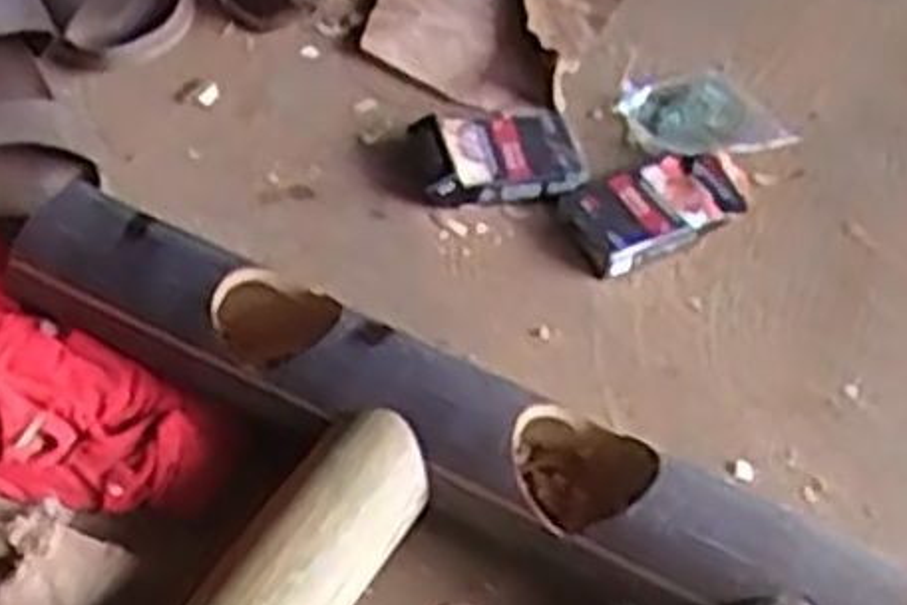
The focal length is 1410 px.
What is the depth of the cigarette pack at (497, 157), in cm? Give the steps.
Endpoints: (416, 162), (580, 154)
Physical span: about 10.7 cm
Apparent span = sqrt((580 - 416)^2 + (162 - 154)^2) = 164 px
Distance = focal length * physical span / apparent span = 1410 * 10.7 / 164 = 92.0 cm
